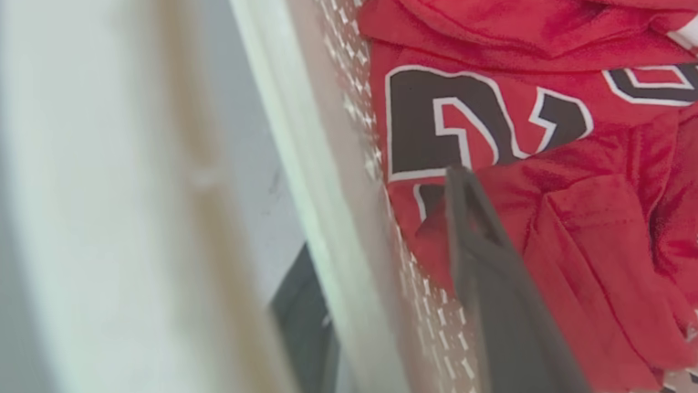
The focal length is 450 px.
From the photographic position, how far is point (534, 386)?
0.215ft

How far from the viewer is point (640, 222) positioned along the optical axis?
0.171 meters

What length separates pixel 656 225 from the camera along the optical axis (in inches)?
6.92

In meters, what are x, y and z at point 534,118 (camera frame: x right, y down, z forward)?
(0.083, -0.035, 0.189)

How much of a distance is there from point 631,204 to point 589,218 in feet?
0.060

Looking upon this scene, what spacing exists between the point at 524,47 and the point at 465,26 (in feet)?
0.093

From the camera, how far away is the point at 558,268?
0.593ft

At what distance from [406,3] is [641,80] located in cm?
10.9

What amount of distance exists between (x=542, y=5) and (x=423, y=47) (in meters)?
0.055

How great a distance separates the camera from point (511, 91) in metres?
0.193

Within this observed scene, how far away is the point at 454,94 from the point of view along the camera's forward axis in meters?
0.198

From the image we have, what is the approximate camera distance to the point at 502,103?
193 mm

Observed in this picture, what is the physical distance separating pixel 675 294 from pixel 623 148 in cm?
6.4

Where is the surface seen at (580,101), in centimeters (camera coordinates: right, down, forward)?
(10.3, -4.2, 18.5)

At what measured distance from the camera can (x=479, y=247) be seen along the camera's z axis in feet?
0.286

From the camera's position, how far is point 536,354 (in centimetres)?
6.8

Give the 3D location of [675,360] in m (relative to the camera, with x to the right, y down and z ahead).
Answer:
(0.129, 0.066, 0.165)

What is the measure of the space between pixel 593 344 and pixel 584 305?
1.5 cm
